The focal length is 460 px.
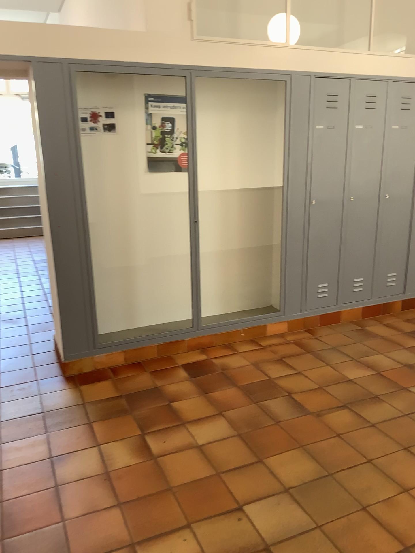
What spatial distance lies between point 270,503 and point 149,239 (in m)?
2.32

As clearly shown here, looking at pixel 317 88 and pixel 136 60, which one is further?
pixel 317 88

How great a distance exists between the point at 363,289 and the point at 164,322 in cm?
196

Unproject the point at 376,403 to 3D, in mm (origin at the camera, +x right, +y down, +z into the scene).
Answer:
(1089, 859, 2959)

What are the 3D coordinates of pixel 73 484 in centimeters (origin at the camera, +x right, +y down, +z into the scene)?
(-66, 106, 229)

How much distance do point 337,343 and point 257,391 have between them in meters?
1.08

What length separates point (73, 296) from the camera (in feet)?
10.9

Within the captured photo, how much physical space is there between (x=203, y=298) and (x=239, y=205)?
904 mm

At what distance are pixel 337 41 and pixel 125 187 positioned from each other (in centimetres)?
237

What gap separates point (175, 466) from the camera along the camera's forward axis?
2396 mm

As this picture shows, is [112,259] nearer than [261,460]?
No

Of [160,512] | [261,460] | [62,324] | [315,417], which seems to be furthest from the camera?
[62,324]

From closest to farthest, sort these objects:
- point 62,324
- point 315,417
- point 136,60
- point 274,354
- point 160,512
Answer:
point 160,512 → point 315,417 → point 136,60 → point 62,324 → point 274,354

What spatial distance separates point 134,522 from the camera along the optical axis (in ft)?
6.68

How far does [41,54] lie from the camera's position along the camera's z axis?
288cm

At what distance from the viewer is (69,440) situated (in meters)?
2.63

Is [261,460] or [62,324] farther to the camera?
[62,324]

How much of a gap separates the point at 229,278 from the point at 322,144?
1430 millimetres

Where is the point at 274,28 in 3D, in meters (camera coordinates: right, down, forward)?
(0.52, -1.86, 3.54)

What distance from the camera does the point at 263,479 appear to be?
2.29 metres

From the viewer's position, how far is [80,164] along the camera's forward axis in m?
3.15

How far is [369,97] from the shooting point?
157 inches

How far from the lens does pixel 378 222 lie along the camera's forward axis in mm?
4340
